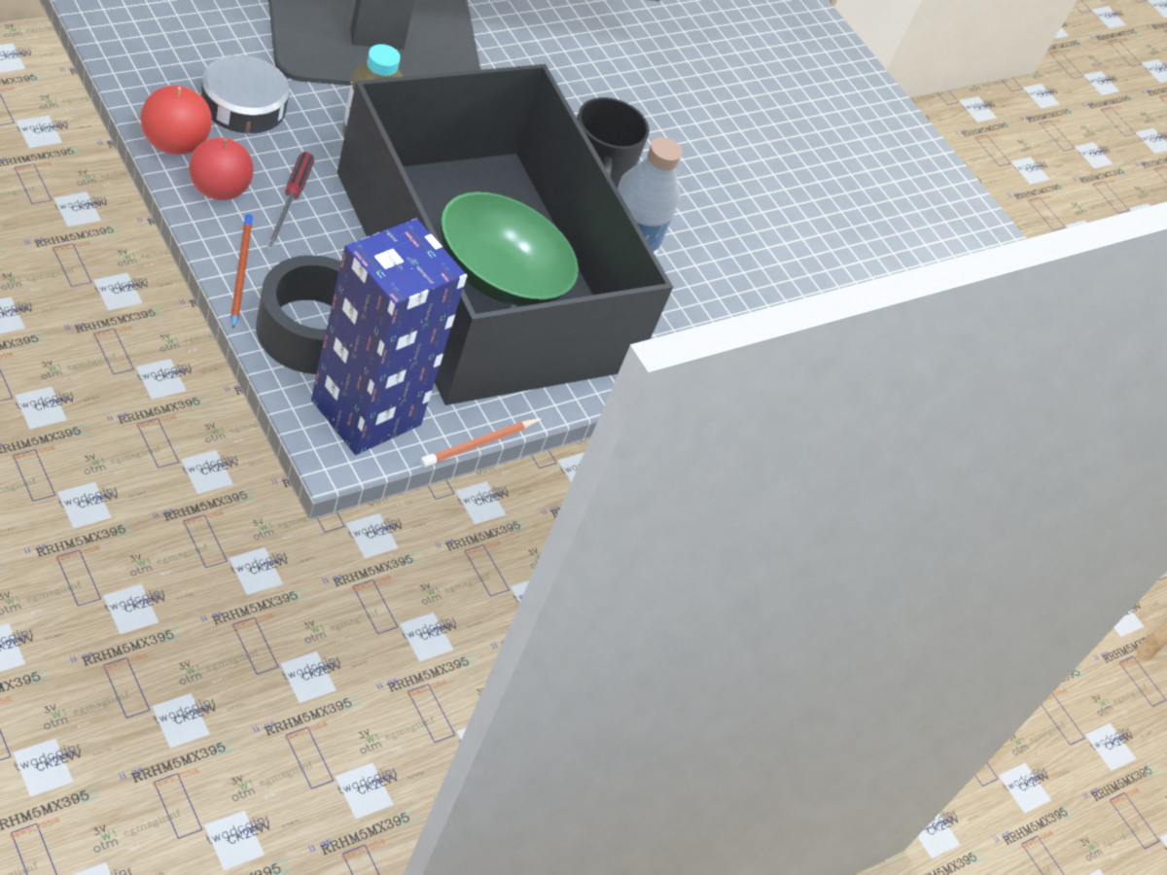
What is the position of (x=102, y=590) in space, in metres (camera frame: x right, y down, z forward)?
(-0.658, 0.210, 2.365)

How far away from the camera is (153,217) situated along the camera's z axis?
64.89 inches

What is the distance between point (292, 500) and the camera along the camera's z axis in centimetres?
253.7

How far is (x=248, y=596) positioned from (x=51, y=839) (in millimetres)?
437

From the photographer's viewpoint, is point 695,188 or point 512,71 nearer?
point 512,71

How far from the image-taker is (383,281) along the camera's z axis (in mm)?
1366

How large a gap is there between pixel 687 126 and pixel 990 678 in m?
0.687

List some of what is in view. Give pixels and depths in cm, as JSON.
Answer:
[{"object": "bowl", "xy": [508, 249], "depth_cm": 169.2}, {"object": "pencil", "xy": [476, 442], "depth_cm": 153.9}]

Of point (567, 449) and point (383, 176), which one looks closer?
point (383, 176)

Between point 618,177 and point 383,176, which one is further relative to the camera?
point 618,177

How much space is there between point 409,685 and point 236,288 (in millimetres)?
953

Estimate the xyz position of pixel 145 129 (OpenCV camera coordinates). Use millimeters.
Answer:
(-415, -292, 1638)

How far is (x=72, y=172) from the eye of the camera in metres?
2.817

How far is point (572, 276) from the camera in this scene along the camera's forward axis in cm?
165.7

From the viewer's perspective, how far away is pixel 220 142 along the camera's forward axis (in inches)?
63.78

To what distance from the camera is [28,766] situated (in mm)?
2186

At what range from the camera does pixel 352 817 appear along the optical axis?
2.257 metres

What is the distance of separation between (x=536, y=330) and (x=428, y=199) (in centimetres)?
26.2
